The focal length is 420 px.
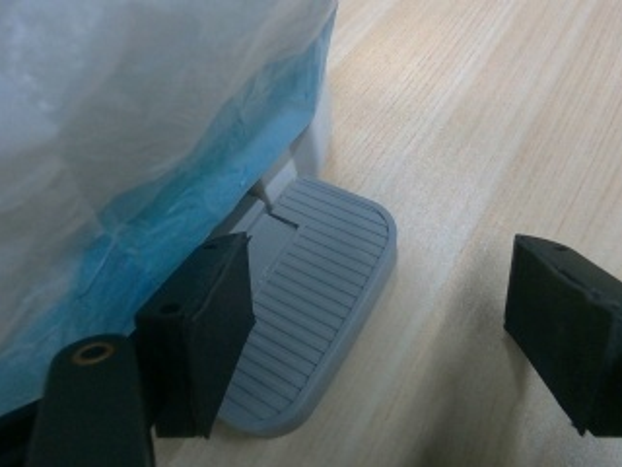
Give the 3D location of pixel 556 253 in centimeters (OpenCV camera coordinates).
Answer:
(4.9, 0.4, 8.0)

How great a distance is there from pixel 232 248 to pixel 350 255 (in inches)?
1.63

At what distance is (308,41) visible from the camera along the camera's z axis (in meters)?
0.088

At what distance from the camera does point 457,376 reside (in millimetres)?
102

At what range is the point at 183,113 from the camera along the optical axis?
6.6 cm

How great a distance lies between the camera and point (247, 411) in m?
0.100

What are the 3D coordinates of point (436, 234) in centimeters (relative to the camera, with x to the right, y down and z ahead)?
(3.8, 0.0, 12.6)

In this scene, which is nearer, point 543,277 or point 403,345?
point 543,277

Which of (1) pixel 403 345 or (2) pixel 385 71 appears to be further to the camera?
(2) pixel 385 71

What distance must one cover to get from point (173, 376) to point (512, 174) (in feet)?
0.385

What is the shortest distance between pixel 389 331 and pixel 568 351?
0.157 feet

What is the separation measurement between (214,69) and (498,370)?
9.3cm

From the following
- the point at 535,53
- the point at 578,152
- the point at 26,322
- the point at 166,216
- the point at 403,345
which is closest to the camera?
the point at 26,322

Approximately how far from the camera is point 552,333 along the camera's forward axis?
7.6 cm

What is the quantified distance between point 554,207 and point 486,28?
98 millimetres

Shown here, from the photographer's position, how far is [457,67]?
16.7 centimetres

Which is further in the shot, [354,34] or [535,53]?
[354,34]

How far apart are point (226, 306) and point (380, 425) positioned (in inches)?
2.02

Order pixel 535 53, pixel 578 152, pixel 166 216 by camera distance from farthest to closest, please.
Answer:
pixel 535 53, pixel 578 152, pixel 166 216

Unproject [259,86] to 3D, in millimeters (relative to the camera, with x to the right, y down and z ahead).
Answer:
(-10, -30, 87)

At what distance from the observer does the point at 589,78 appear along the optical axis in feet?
0.496

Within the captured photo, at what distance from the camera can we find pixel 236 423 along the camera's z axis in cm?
10.0

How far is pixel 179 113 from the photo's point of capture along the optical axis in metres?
0.065
